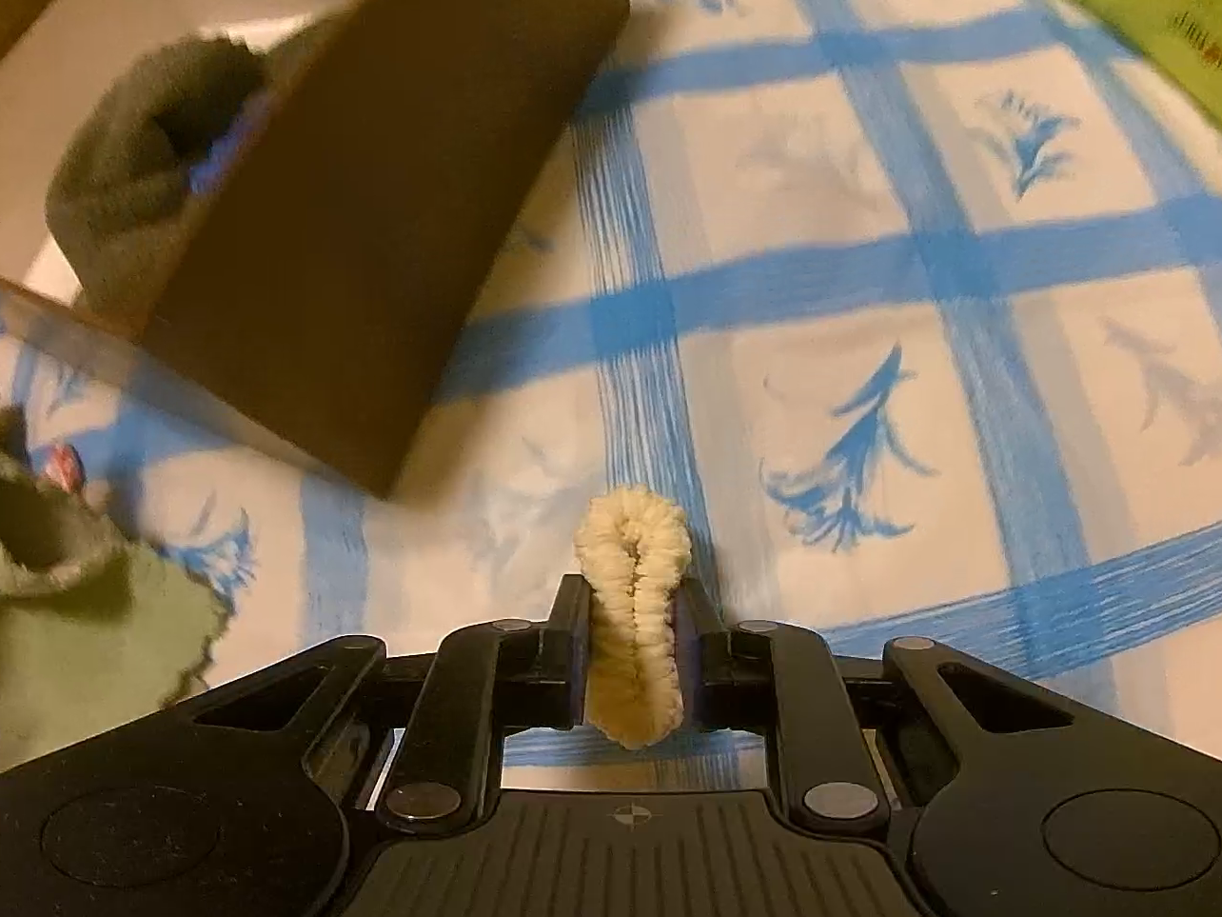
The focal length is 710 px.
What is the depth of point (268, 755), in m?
0.060
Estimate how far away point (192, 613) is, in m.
0.206
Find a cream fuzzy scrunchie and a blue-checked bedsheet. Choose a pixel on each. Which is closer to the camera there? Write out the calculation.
Cream fuzzy scrunchie: at (630, 541), depth: about 16.0 cm
Blue-checked bedsheet: at (968, 348), depth: about 20.1 cm
Depths: 16.0 < 20.1
Answer: cream fuzzy scrunchie
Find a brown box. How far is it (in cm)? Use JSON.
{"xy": [318, 296], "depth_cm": 16.2}
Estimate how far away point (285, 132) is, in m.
0.134
